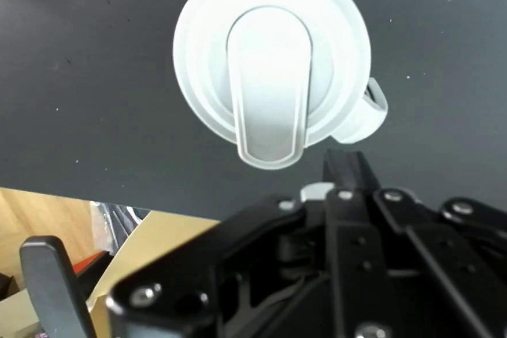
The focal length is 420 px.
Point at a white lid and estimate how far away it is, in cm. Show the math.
Position in the image: (270, 47)
Opposite edges: (181, 88), (363, 21)
Size in pixels = √((363 − 181)² + (88 − 21)²) = 194 px
Actual size ≈ 8.5 cm
Depth = focal length × actual size / size in pixels = 420 × 8.5 / 194 = 18.4 cm
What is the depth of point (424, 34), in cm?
40.2
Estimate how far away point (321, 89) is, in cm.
18.7
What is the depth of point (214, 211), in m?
0.51
